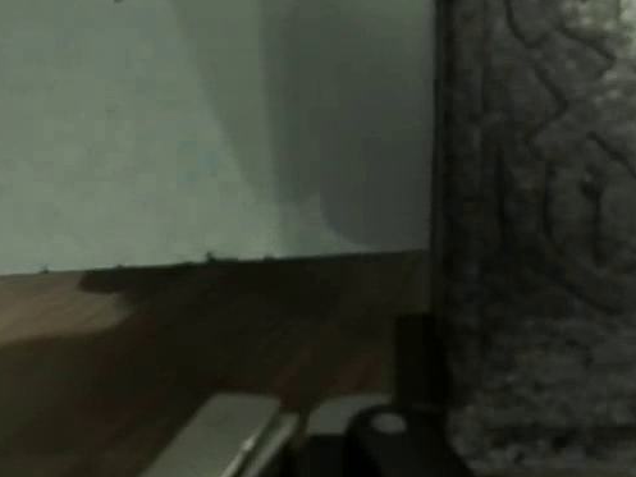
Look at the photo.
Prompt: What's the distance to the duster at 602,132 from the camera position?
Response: 13.2 centimeters

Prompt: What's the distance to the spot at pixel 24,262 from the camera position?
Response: 20.2 centimeters

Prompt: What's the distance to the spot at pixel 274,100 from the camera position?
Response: 18.8 centimeters

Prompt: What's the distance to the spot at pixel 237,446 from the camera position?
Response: 11.5 centimeters

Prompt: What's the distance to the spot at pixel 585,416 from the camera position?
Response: 13.5 centimeters

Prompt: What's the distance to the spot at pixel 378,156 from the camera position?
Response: 18.0 centimeters

